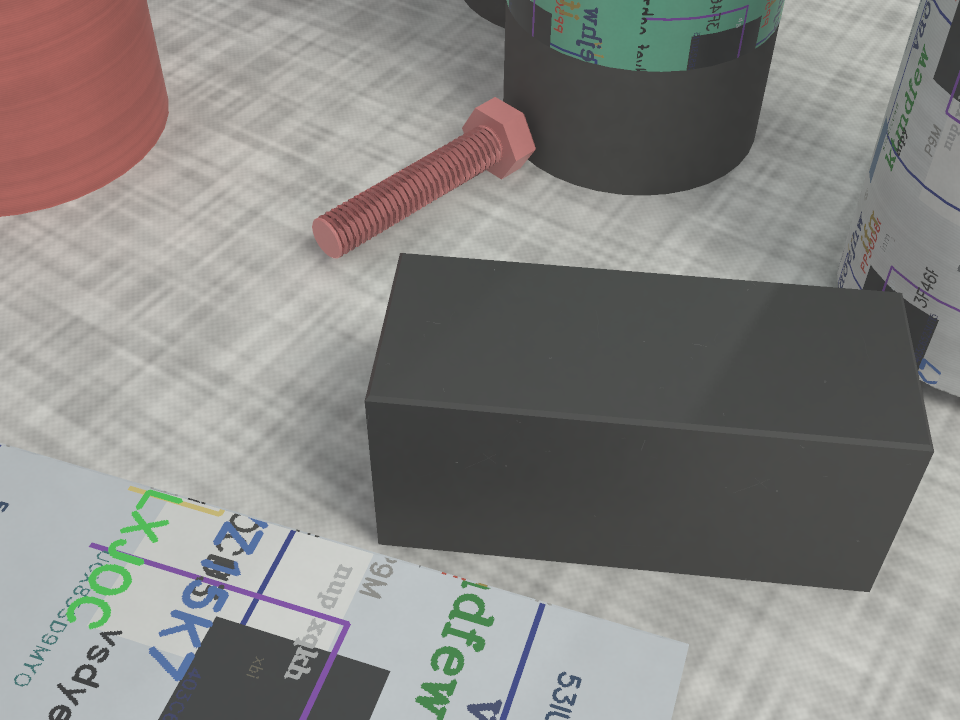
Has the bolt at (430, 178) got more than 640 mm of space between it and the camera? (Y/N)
N.

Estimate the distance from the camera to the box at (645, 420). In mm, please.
208

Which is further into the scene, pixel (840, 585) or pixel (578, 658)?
pixel (840, 585)

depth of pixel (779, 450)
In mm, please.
209

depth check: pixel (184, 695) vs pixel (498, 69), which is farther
pixel (498, 69)

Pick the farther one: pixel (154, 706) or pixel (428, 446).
pixel (428, 446)

